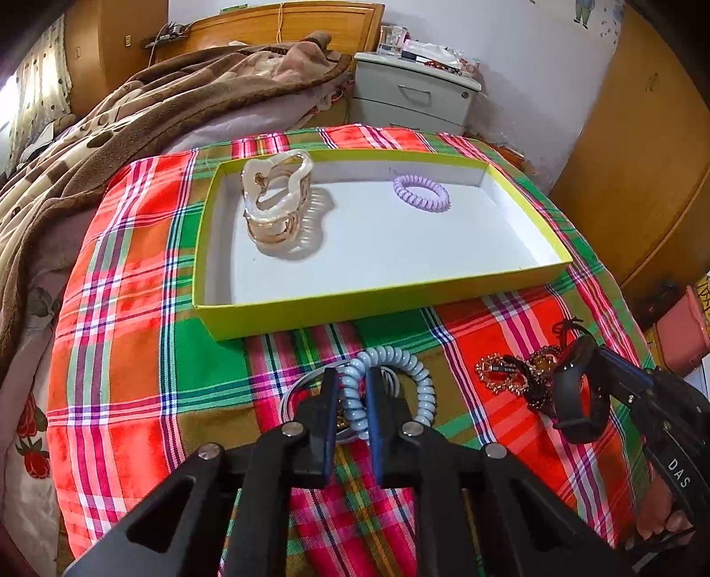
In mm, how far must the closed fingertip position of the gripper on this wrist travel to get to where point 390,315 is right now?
49

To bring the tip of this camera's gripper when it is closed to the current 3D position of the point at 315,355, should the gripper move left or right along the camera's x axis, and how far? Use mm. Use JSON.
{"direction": "left", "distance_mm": 19}

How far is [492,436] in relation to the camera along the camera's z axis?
0.13 meters

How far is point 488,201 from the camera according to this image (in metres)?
0.26

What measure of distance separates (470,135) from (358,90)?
51.9cm

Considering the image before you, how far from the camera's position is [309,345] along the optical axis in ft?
0.48

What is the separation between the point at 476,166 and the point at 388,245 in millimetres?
166

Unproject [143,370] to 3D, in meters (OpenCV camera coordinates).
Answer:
(-0.119, 0.038, 0.120)

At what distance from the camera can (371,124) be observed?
772 millimetres

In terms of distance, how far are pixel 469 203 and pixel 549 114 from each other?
1237 millimetres

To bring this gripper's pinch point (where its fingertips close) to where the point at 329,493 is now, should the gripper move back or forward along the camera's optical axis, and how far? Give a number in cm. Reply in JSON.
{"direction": "back", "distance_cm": 2.4}

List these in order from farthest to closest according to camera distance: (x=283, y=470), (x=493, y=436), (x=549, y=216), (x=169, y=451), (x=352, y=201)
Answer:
(x=549, y=216), (x=352, y=201), (x=493, y=436), (x=169, y=451), (x=283, y=470)

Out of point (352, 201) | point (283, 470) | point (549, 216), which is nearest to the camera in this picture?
point (283, 470)

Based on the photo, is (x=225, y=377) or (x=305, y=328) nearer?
(x=225, y=377)

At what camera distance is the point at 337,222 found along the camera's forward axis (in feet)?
0.65

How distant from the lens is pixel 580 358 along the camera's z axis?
0.09 m

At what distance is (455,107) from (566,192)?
748 millimetres

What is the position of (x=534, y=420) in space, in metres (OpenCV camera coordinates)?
(0.118, 0.074, 0.135)

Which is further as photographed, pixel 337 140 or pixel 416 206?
pixel 337 140

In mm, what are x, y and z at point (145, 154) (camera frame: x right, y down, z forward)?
(-330, -243, 294)

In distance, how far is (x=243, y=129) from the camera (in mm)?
416

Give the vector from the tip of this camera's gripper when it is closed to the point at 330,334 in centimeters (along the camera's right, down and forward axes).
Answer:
(-1.1, -1.8, 2.1)

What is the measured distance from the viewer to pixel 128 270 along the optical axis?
0.507 feet

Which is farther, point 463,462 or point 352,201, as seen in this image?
point 352,201

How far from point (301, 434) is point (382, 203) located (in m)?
0.20

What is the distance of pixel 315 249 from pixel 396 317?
0.236 ft

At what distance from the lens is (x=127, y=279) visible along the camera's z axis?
0.15m
